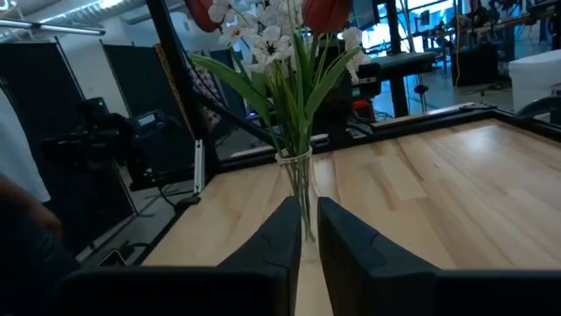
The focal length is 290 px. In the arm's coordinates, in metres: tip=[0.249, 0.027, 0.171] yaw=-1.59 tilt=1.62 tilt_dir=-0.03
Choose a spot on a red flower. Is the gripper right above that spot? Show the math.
Red flower: pixel (328, 17)
Spot straight below the gripper: below the image
Offset right in the image ≈ 0.044 m
Offset up in the image ≈ 0.127 m
Image right, in the arm's axes = (cos(yaw), sin(yaw)) = (cos(-1.59), sin(-1.59)) = (-0.019, -1.000)
Image up, in the arm's axes = (-sin(yaw), cos(yaw)) = (1.000, -0.019)
Move = offset right × image right + offset up × image up = 0.044 × (-0.019, -1.000) + 0.127 × (1.000, -0.019) = (0.126, -0.046) m
New position = tip + move = (0.249, 0.027) + (0.126, -0.046) = (0.375, -0.019) m
Distance to move = √(0.126² + (-0.046)²) = 0.134 m
Lined up (within 0.02 m)? 0.134 ≥ 0.02, so no
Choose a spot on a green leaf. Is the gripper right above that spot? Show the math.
Green leaf: pixel (318, 95)
Spot straight below the gripper: below the image
Offset right in the image ≈ 0.029 m
Offset up in the image ≈ 0.184 m
Image right, in the arm's axes = (cos(yaw), sin(yaw)) = (cos(-1.59), sin(-1.59)) = (-0.019, -1.000)
Image up, in the arm's axes = (-sin(yaw), cos(yaw)) = (1.000, -0.019)
Move = offset right × image right + offset up × image up = 0.029 × (-0.019, -1.000) + 0.184 × (1.000, -0.019) = (0.183, -0.032) m
New position = tip + move = (0.249, 0.027) + (0.183, -0.032) = (0.432, -0.005) m
Distance to move = √(0.183² + (-0.032)²) = 0.186 m
Lined up (within 0.02 m)? 0.186 ≥ 0.02, so no
